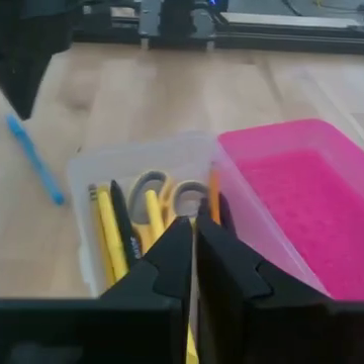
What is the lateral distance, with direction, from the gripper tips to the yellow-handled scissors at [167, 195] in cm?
0.8 centimetres to the left
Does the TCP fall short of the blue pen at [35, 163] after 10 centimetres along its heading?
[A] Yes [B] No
[A]
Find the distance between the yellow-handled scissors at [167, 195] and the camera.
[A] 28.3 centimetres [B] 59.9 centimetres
[A]
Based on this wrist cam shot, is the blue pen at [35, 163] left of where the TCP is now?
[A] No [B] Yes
[B]
